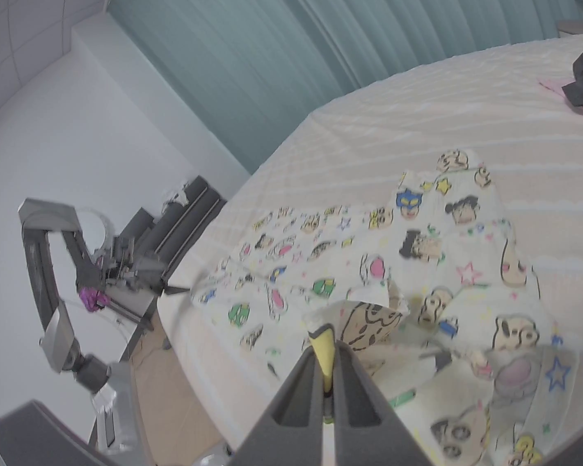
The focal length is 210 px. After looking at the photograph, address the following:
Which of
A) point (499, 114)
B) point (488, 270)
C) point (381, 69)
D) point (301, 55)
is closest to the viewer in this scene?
point (488, 270)

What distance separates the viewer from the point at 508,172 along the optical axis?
0.629 ft

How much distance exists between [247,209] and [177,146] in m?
1.811

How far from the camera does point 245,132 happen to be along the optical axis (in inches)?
79.78

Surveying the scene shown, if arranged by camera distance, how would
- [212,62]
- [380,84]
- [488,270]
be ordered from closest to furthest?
[488,270]
[380,84]
[212,62]

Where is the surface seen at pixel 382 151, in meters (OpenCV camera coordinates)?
(0.202, -0.185, 0.431)

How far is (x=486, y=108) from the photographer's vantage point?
0.288m

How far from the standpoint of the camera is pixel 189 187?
2.090 m

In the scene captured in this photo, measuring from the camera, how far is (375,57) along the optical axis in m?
0.987

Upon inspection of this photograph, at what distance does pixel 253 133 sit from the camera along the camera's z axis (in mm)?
2015

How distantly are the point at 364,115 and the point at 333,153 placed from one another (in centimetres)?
23.3

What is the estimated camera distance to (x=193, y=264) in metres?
0.727

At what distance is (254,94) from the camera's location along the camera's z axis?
64.66 inches

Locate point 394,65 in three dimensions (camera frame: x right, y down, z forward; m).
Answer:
(0.581, -1.014, 0.973)

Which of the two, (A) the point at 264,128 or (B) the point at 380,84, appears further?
(A) the point at 264,128

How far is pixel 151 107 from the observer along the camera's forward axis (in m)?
1.763

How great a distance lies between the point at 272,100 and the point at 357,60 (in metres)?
0.810

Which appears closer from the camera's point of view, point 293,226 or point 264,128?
point 293,226

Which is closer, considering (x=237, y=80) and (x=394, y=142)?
(x=394, y=142)

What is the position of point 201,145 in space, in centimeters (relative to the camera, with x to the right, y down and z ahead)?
(-98.1, -92.2, 212.4)

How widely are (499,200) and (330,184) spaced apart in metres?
0.345

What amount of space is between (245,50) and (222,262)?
1.687 meters

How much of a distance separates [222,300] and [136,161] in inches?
88.11
